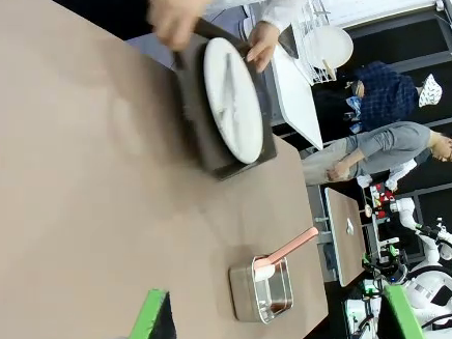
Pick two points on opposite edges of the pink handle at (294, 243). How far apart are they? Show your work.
True span ≈ 10.8 cm
Endpoints: (270, 261), (316, 229)
Span in pixels = √((316 - 270)² + (261 - 229)²) = 56 px
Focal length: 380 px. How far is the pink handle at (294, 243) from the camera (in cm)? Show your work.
Distance from the camera = focal length × true span / span in pixels = 380 × 10.8 / 56 = 73.3 cm
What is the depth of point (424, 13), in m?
4.588
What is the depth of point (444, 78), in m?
4.448
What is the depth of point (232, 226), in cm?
73.3
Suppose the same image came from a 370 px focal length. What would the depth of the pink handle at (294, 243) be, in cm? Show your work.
Distance from the camera = focal length × true span / span in pixels = 370 × 10.8 / 56 = 71.4 cm
